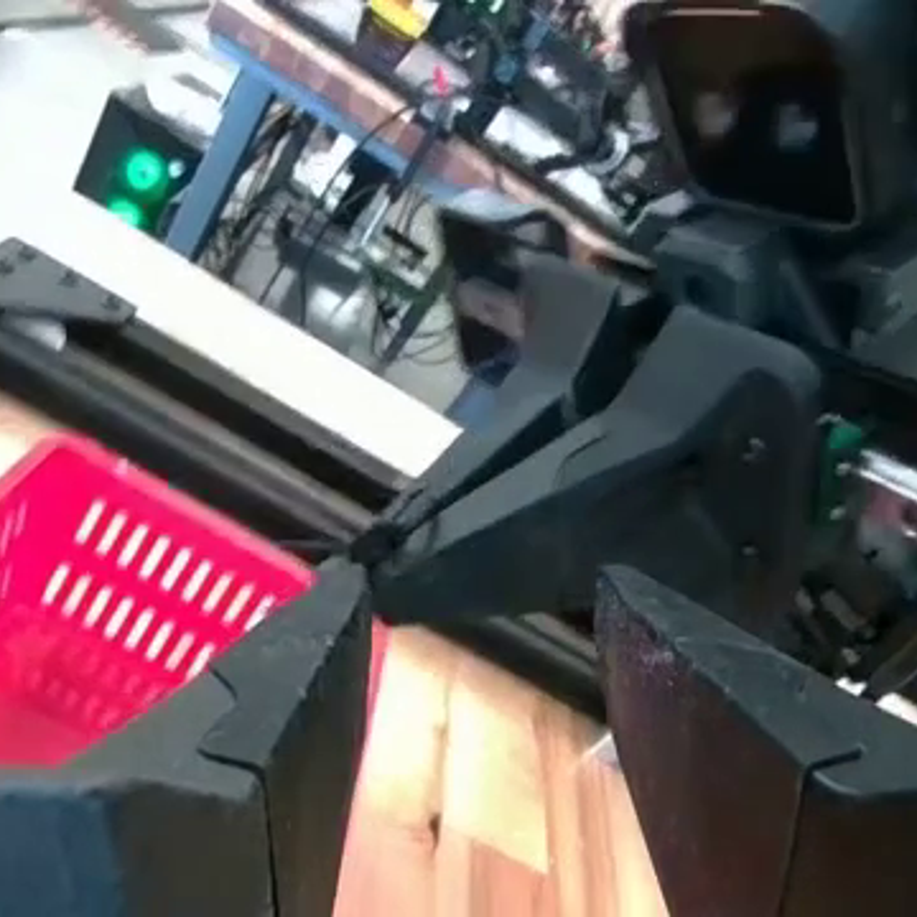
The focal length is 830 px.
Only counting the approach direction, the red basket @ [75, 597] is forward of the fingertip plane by 13 centimeters.
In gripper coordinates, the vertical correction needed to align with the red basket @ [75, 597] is 7 centimeters down.
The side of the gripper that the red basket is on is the left.
